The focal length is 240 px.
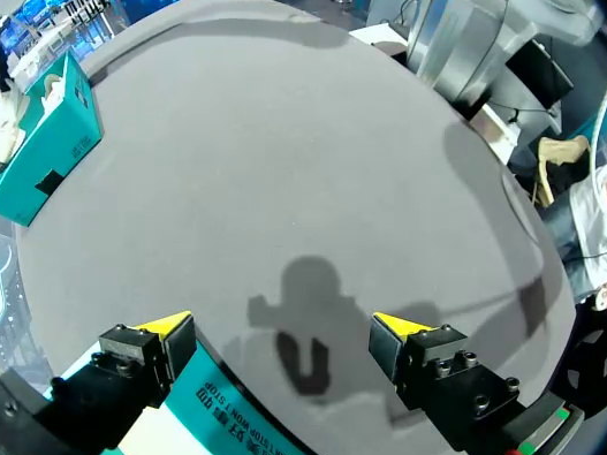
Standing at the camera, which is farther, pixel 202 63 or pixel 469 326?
pixel 202 63

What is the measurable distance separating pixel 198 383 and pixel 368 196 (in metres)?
0.310

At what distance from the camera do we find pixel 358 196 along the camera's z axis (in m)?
0.330

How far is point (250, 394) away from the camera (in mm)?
249

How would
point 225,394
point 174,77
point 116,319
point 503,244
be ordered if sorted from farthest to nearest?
1. point 174,77
2. point 503,244
3. point 116,319
4. point 225,394

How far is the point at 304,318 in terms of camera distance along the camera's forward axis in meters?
0.282

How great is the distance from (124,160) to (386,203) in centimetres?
43.6

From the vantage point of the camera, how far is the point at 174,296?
27.9 cm

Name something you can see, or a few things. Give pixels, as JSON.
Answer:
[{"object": "shoebox", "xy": [48, 138]}]

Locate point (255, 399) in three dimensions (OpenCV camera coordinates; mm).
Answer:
(-59, 216, 247)

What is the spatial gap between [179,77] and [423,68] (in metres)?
0.716

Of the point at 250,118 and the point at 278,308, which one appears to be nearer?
the point at 278,308

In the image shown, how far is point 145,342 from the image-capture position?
0.202ft

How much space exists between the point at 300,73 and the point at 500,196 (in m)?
0.447

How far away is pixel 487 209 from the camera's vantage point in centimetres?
33.8

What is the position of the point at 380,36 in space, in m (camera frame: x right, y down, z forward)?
(0.343, -0.825, 0.775)

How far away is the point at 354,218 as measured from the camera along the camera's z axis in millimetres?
320

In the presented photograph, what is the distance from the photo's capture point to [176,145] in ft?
1.122
